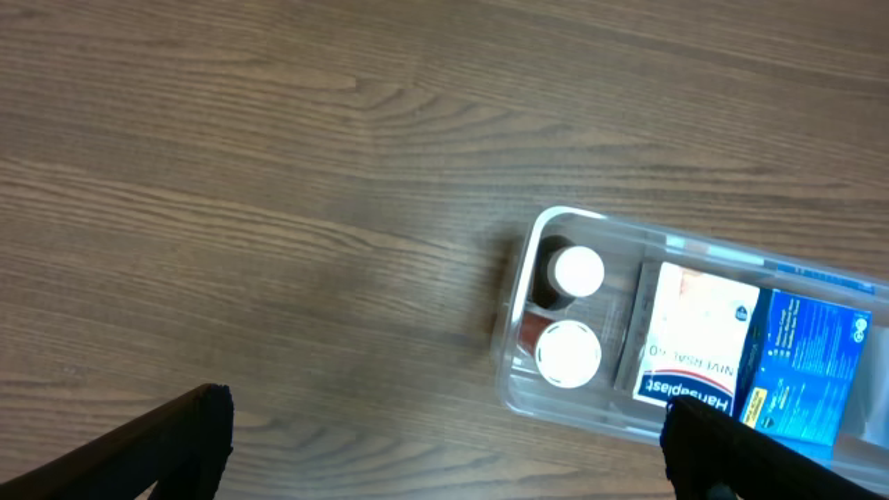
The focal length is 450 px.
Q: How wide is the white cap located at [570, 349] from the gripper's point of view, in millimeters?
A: I'd say 33 millimeters.
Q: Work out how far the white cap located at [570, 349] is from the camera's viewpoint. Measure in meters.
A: About 0.231 meters from the camera.
